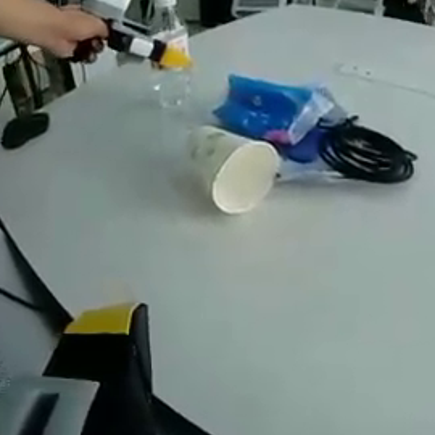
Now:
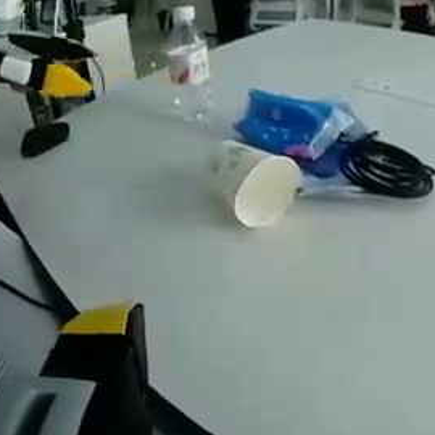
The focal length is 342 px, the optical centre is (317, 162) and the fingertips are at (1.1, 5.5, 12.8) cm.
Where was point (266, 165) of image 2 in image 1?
[245, 151]
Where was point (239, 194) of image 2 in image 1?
[217, 180]
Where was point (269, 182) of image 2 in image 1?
[248, 168]
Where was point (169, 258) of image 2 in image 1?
[150, 248]
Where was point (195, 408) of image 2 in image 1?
[183, 401]
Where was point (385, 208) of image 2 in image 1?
[365, 193]
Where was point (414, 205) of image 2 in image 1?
[395, 190]
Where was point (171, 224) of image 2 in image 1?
[151, 212]
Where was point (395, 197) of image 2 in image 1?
[375, 182]
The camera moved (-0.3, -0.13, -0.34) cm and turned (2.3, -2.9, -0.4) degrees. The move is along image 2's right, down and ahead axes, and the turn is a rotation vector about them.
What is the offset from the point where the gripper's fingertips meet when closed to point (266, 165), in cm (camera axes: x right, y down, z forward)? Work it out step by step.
Same point in image 1: (245, 151)
Lens distortion: small
Corrected for the turn = (245, 151) rotated by (-2.3, 2.9, 0.4) degrees = (263, 164)
Disparity in x = 263 − 266 = -3 px, too small to triangulate
Depth ≈ 30.7 cm
Right of the camera = (x − centre x) × depth / focal length = (266 − 317) × 30.7 / 342 = -4.6 cm
Down from the camera = (y − centre y) × depth / focal length = (165 − 162) × 30.7 / 342 = 0.3 cm
From the fingertips = (right, down, depth) − fingertips = (-4.6, 0.3, 30.7) − (1.1, 5.5, 12.8) = (-5.7, -5.2, 17.9) cm
Between the fingers? no
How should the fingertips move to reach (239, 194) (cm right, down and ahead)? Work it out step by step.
Same point in image 1: (217, 180)
Lens distortion: small
Corrected for the turn = (217, 180) rotated by (-2.3, 2.9, 0.4) degrees = (235, 193)
Disparity in x = 235 − 239 = -4 px, too small to triangulate
Depth ≈ 29.8 cm
Right of the camera ≈ -7.0 cm
Down from the camera ≈ 2.8 cm
From the fingertips = (right, down, depth) − fingertips = (-7.0, 2.8, 29.8) − (1.1, 5.5, 12.8) = (-8.1, -2.7, 17.0) cm
Between the fingers? no
